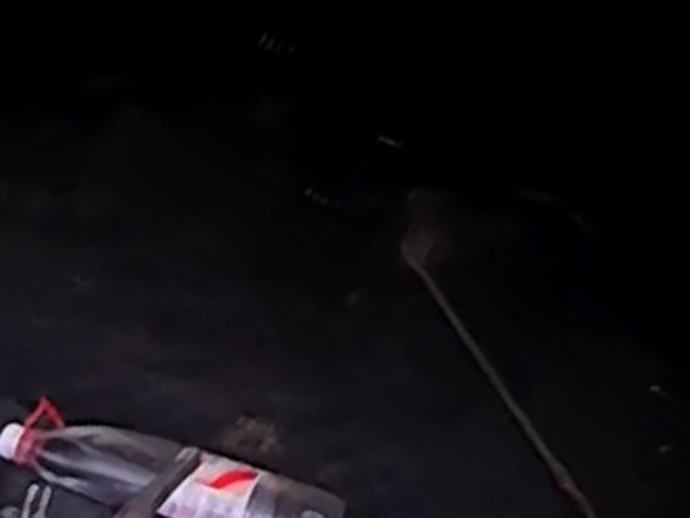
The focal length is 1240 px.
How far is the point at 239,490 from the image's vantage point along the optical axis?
1.075m

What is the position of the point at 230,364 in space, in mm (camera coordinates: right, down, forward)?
(-118, 109, 1271)

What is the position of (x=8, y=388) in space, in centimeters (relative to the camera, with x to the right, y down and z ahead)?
(-34.0, 13.2, 125.2)

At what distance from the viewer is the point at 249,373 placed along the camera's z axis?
4.144ft

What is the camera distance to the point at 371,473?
1.160m

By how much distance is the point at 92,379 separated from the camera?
1256 mm

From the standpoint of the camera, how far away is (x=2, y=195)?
1489mm

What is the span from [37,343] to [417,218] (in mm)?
432

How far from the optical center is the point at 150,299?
1.331 m

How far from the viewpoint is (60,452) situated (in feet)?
3.739

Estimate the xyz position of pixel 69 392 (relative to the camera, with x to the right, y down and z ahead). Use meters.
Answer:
(-0.277, 0.135, 1.245)

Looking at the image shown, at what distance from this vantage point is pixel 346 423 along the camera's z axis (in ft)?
3.920

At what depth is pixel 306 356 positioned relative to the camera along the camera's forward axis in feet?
4.163
